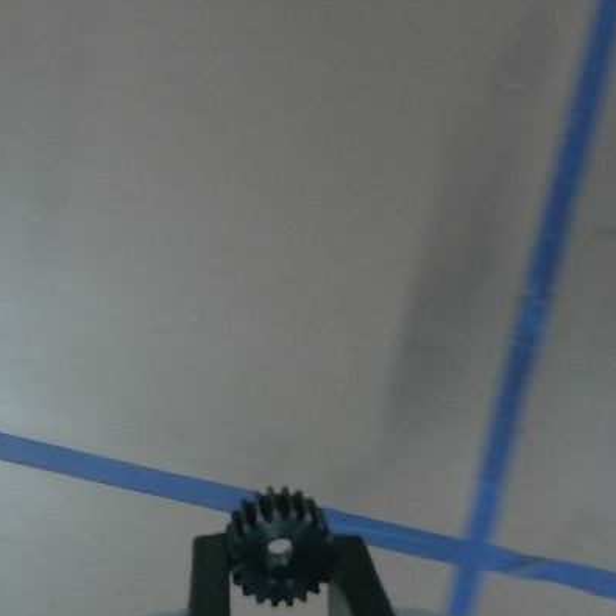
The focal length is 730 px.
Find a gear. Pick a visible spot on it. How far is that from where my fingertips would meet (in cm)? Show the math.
Where the fingertips would meet: pixel (277, 582), depth ≈ 16.0 cm
Gear: pixel (281, 554), depth ≈ 15.5 cm
Forward = object depth - fingertip depth = 15.5 - 16.0 = -0.5 cm
Right of the fingertips ≈ 0.0 cm
Down from the fingertips ≈ -0.8 cm
Straight-line distance = √(forward² + right² + down²) = √((-0.5)² + 0.0² + (-0.8)²) = 0.9 cm
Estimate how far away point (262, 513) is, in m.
0.16
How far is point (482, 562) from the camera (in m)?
0.25
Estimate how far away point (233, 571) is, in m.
0.16
